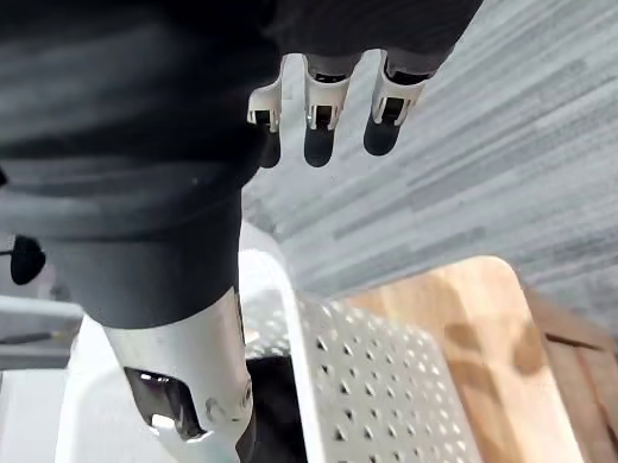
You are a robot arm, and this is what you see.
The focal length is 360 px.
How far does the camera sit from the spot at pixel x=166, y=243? 6.3 cm
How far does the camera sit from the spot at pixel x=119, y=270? 6.2 cm
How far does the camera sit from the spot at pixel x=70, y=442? 25.0 cm
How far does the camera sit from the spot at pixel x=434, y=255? 76.7 cm
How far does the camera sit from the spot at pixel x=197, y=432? 9.0 cm
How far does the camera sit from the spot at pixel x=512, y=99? 74.1 cm
